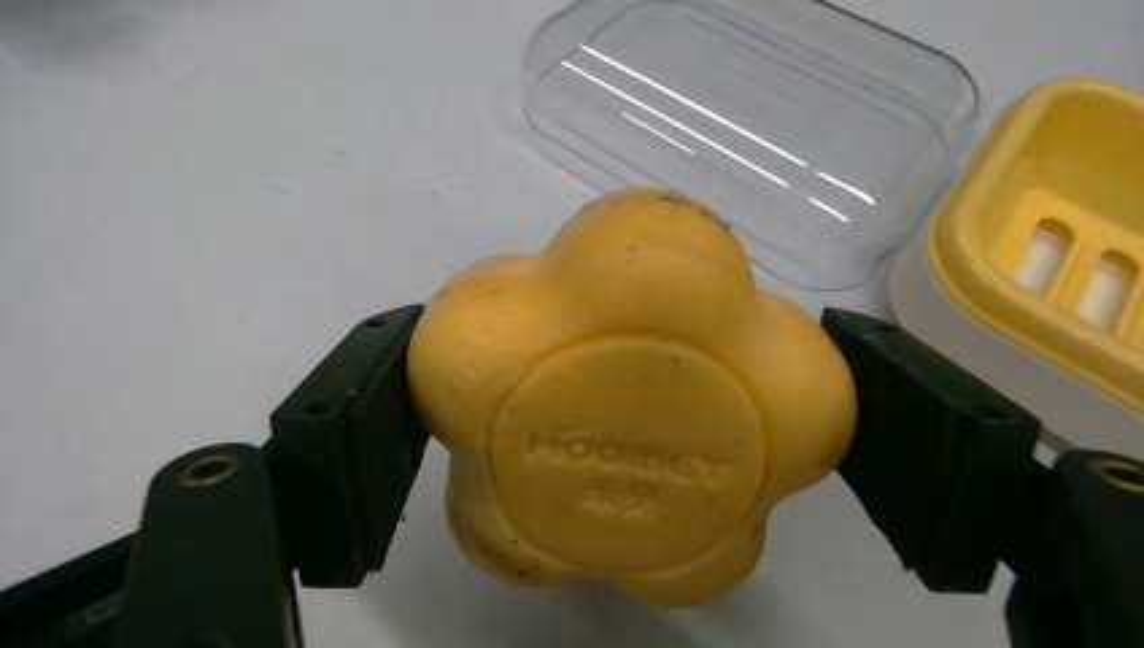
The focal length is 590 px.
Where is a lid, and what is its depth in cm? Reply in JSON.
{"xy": [797, 114], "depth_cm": 20.2}
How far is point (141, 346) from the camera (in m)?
0.15
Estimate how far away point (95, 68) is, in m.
0.21
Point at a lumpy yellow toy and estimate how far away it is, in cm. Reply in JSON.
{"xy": [632, 392], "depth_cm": 6.9}
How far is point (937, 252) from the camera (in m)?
0.14
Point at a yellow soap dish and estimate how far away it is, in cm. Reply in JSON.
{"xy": [1050, 328], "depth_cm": 12.1}
